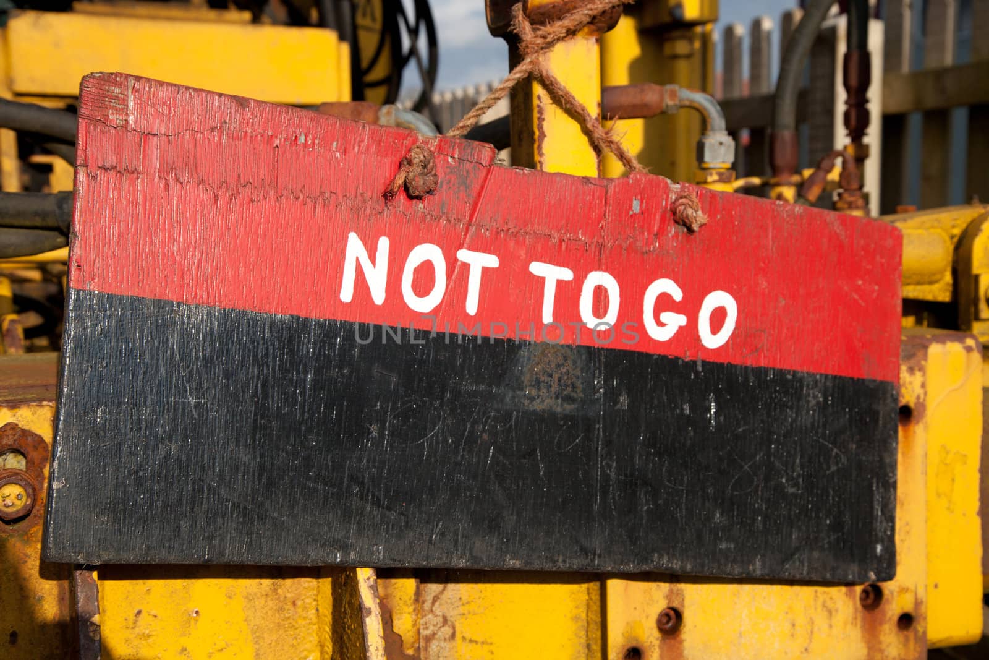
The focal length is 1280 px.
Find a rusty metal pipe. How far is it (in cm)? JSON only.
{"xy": [672, 103], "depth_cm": 83.5}
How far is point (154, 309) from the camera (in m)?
0.64
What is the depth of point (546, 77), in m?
0.74
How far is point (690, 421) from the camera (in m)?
0.74
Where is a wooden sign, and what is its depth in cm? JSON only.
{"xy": [455, 359], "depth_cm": 68.6}
